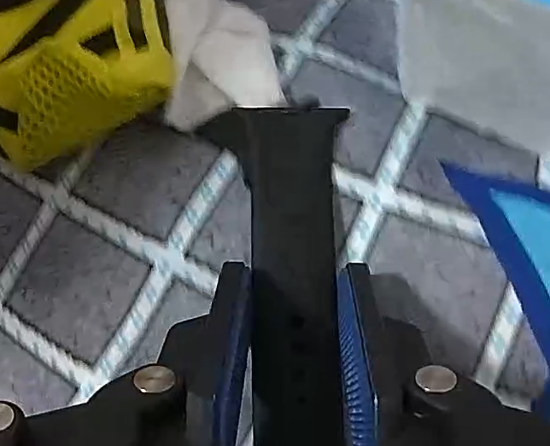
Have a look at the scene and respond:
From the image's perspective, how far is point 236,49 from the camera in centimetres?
15.7

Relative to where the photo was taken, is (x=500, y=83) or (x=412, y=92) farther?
(x=412, y=92)

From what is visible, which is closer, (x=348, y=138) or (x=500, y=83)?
(x=500, y=83)

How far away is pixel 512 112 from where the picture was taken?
0.128 metres

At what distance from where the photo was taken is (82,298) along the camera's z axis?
0.446 ft

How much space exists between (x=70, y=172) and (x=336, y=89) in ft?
0.281

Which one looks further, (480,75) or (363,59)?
(363,59)

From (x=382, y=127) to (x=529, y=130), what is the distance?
42 millimetres

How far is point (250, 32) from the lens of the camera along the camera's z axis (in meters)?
0.161

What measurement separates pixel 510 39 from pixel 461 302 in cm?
6.4

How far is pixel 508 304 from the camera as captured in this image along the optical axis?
120mm

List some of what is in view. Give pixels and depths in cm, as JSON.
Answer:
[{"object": "black rubber watch strap", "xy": [289, 214], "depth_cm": 13.4}, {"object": "checked cloth", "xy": [80, 231], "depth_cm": 14.4}]

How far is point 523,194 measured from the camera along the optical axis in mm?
132

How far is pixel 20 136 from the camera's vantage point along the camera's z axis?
5.78 inches

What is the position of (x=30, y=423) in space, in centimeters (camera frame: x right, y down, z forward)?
(-3.8, 3.3, 7.2)

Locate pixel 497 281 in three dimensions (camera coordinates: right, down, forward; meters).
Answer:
(0.055, 0.016, 0.123)

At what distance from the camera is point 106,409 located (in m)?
0.073
